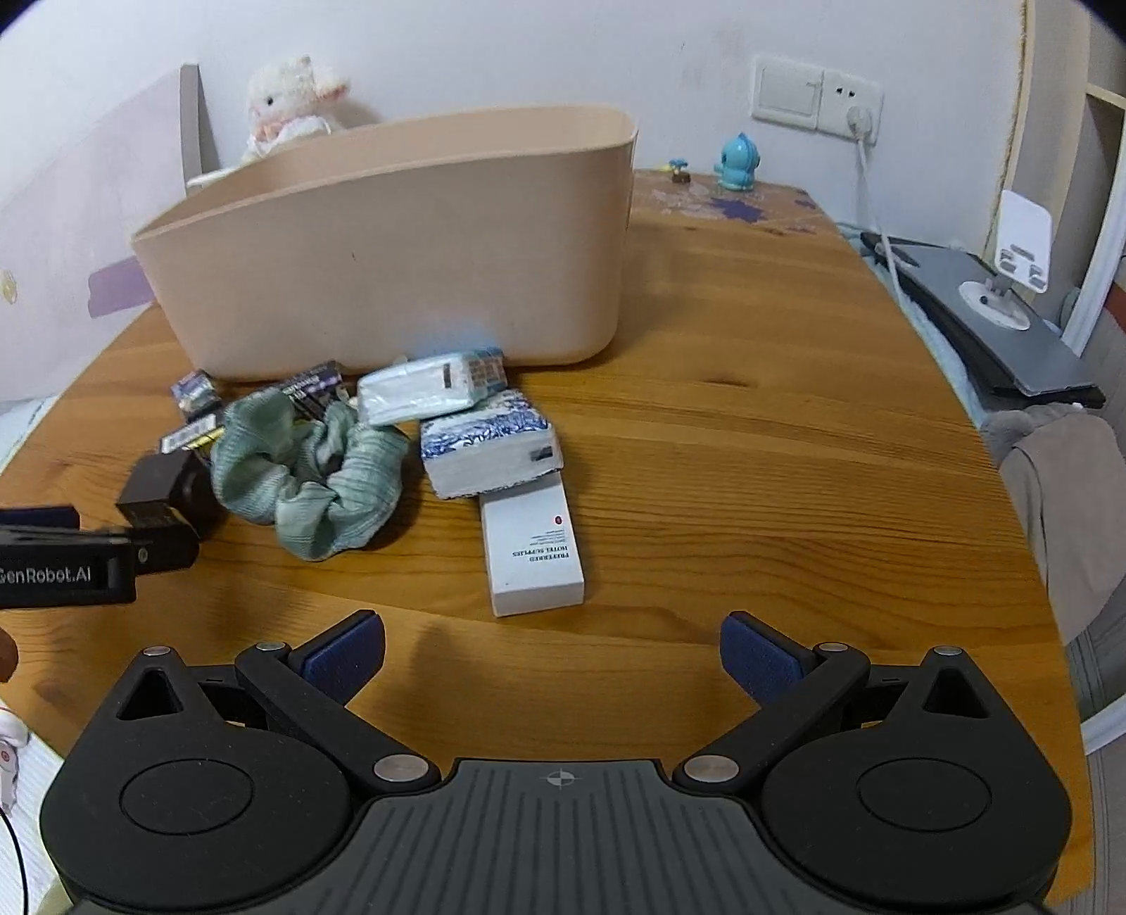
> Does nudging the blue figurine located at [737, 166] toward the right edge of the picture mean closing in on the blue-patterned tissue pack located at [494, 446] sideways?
No.
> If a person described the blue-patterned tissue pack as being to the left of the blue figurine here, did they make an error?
No.
